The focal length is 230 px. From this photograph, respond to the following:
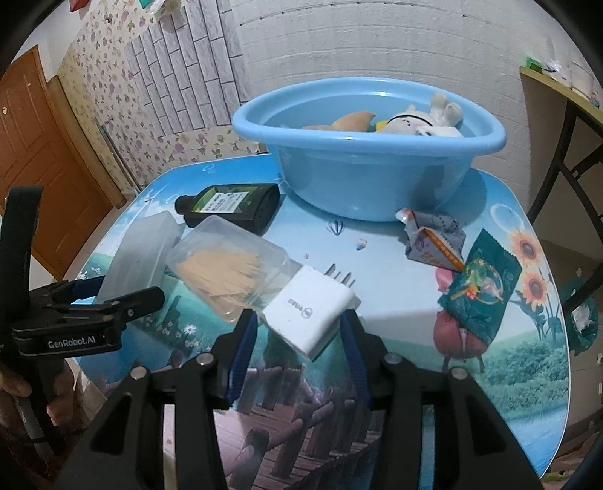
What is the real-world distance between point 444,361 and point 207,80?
1014 mm

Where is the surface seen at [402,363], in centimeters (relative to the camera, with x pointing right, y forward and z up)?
(3.7, 7.1, -3.9)

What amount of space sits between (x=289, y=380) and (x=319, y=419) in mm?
30

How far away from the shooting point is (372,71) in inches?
19.52

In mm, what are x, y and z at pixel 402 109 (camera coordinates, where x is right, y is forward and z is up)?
(136, 239, 190)

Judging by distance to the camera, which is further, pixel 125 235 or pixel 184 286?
pixel 125 235

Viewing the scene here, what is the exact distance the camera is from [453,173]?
0.437 ft

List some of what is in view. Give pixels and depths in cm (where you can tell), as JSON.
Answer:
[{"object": "blue basin", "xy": [369, 181], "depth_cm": 14.2}, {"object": "white plug-in charger", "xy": [309, 317], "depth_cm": 12.1}, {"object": "dark side table", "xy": [565, 94]}, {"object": "crumpled snack wrapper", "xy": [433, 241], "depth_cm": 14.0}, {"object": "green packet", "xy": [482, 294], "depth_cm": 12.1}]

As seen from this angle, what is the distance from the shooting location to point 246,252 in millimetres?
158

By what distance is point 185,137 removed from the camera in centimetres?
91.6

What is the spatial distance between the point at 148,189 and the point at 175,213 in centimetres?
16.0

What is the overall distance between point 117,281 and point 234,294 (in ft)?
0.401

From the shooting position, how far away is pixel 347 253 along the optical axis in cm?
17.8

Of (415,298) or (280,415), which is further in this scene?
(415,298)

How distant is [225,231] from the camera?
0.560 feet

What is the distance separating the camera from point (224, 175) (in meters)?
0.303

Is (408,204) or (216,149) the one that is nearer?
(408,204)

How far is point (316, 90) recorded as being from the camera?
0.829 ft
